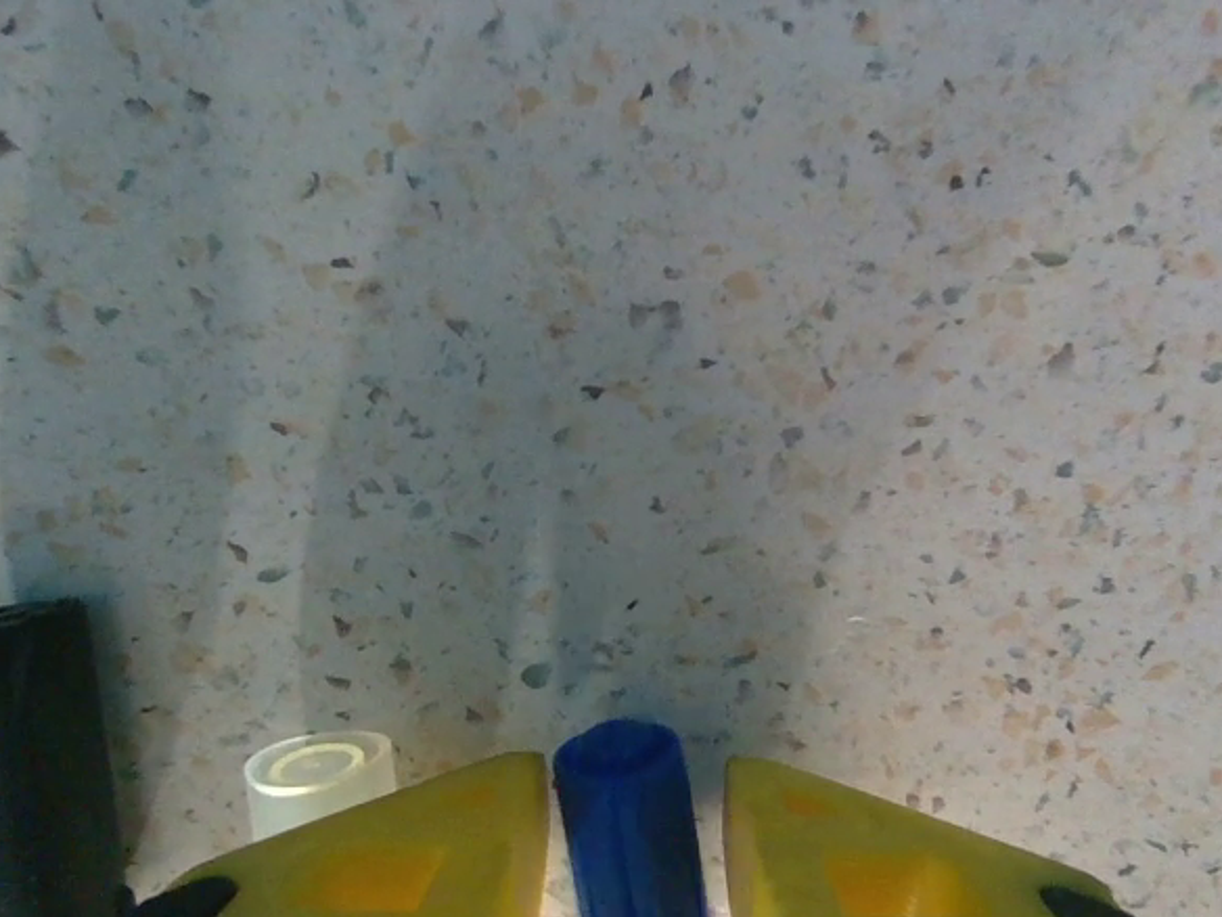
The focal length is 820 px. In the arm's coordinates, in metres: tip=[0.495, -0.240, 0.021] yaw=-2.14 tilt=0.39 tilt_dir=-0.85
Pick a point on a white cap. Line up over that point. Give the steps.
White cap: pixel (321, 771)
Where the gripper would land: (634, 800)
Gap right in the image ≈ -0.035 m
Gap up in the image ≈ 0.005 m
Image right, in the arm's axes = (cos(yaw), sin(yaw)) = (cos(-2.14), sin(-2.14)) = (-0.539, -0.842)
Image up, in the arm's axes = (-sin(yaw), cos(yaw)) = (0.842, -0.539)
Move = gap right × image right + gap up × image up = -0.035 × (-0.539, -0.842) + 0.005 × (0.842, -0.539) = (0.023, 0.027) m
New position = tip + move = (0.495, -0.240) + (0.023, 0.027) = (0.518, -0.213) m
Length of the move = √(0.023² + 0.027²) = 0.035 m
Lined up before moving (within 0.02 m)? 0.035 ≥ 0.02, so no
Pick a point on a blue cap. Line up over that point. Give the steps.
Blue cap: pixel (628, 838)
Where the gripper would land: (634, 800)
Gap right in the image ≈ -0.001 m
Gap up in the image ≈ -0.002 m
Image right, in the arm's axes = (cos(yaw), sin(yaw)) = (cos(-2.14), sin(-2.14)) = (-0.539, -0.842)
Image up, in the arm's axes = (-sin(yaw), cos(yaw)) = (0.842, -0.539)
Move = gap right × image right + gap up × image up = -0.001 × (-0.539, -0.842) + (-0.002) × (0.842, -0.539) = (-0.001, 0.002) m
New position = tip + move = (0.495, -0.240) + (-0.001, 0.002) = (0.494, -0.238) m
Length of the move = √((-0.001)² + 0.002²) = 0.002 m
Lined up before moving (within 0.02 m)? 0.002 < 0.02, so yes
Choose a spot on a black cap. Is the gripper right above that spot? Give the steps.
Black cap: pixel (28, 786)
Where the gripper would land: (634, 800)
Gap right in the image ≈ -0.063 m
Gap up in the image ≈ 0.006 m
Image right, in the arm's axes = (cos(yaw), sin(yaw)) = (cos(-2.14), sin(-2.14)) = (-0.539, -0.842)
Image up, in the arm's axes = (-sin(yaw), cos(yaw)) = (0.842, -0.539)
Move = gap right × image right + gap up × image up = -0.063 × (-0.539, -0.842) + 0.006 × (0.842, -0.539) = (0.039, 0.050) m
New position = tip + move = (0.495, -0.240) + (0.039, 0.050) = (0.534, -0.190) m
Length of the move = √(0.039² + 0.050²) = 0.063 m
Lined up (within 0.02 m)? 0.063 ≥ 0.02, so no
